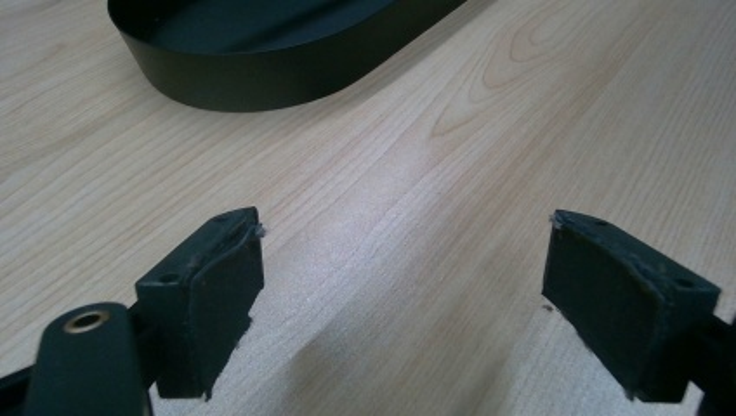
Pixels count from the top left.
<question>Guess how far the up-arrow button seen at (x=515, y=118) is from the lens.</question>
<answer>No up-arrow button in this image.</answer>
<question>Distance of the light wooden tabletop seen at (x=417, y=156) from camera < 10 in? Write 1 for yes and 0 for no.</question>
<answer>1</answer>
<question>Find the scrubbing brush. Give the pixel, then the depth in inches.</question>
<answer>Can't see any scrubbing brush.</answer>
